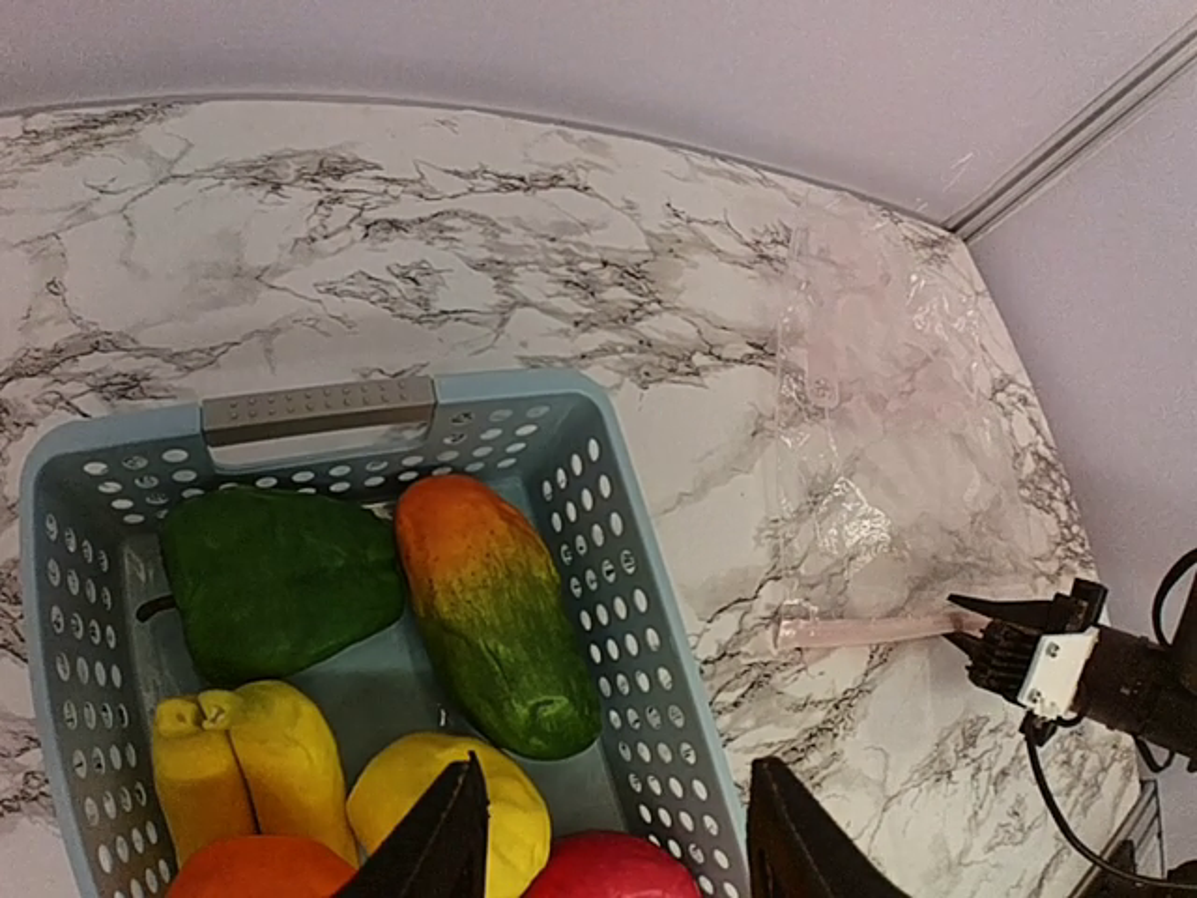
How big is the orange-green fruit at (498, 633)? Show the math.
Physical span ≈ 11.2 cm
Opposite edges: (448, 476), (538, 757)
Apparent span = √((538 - 448)² + (757 - 476)²) = 295 px
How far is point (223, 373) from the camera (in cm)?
25.8
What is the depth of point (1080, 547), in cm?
54.0
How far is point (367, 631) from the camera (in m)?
0.206
